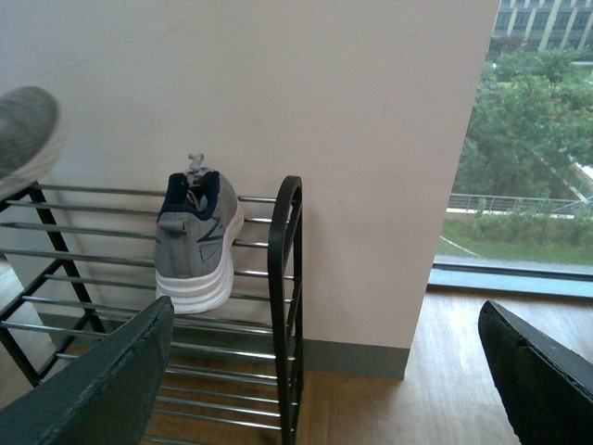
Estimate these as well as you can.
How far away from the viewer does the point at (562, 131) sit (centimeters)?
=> The camera is 94.5 centimeters from the point at (562, 131).
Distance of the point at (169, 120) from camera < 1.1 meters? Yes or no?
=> yes
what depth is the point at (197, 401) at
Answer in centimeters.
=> I'd estimate 85.2 centimeters.
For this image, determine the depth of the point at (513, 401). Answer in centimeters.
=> Close to 8.5 centimeters.
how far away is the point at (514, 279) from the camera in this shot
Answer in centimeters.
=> The point at (514, 279) sits about 124.5 centimeters away.
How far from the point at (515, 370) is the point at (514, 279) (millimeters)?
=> It comes to 1358 millimeters.
